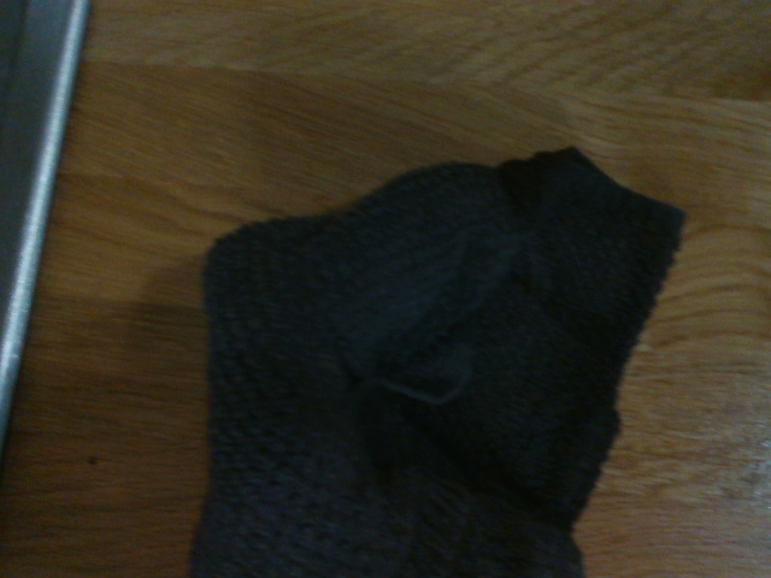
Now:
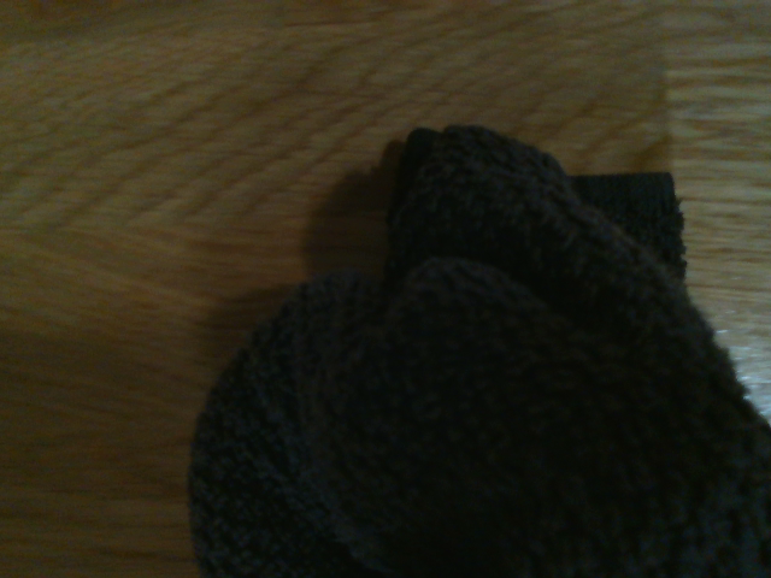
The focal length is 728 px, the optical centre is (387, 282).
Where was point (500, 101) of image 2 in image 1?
out of view
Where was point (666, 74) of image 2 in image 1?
out of view
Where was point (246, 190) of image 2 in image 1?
[644, 77]
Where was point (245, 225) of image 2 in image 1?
[641, 99]
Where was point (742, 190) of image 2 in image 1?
out of view
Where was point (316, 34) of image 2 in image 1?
out of view
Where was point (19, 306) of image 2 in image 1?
[489, 131]
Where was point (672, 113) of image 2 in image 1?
out of view
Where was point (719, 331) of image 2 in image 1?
out of view
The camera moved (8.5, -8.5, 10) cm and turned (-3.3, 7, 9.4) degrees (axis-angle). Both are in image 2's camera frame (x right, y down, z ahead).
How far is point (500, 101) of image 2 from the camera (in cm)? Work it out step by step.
Same point in image 1: out of view, so can't triangulate
Depth ≈ 19.1 cm
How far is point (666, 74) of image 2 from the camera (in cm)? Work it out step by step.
Same point in image 1: out of view, so can't triangulate
Depth ≈ 19.3 cm
